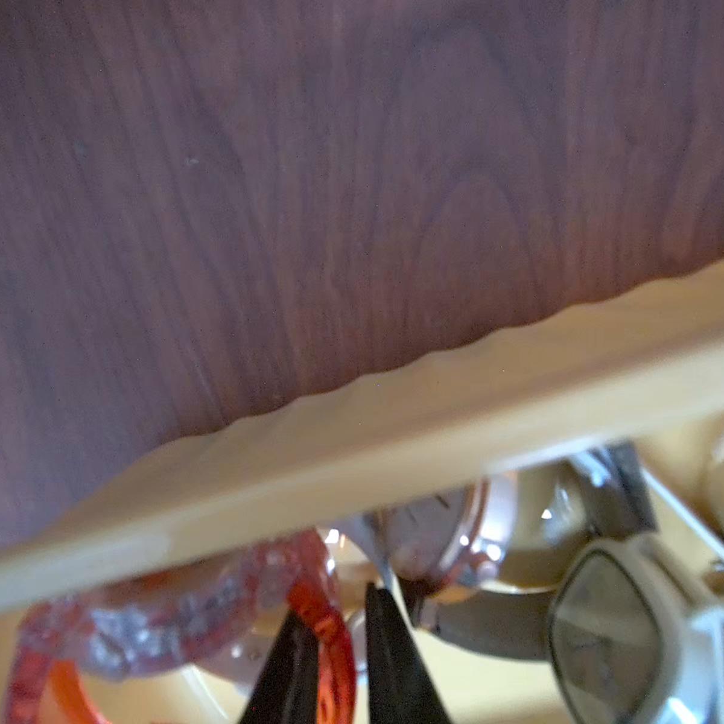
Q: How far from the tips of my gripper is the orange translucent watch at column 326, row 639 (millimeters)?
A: 14 mm
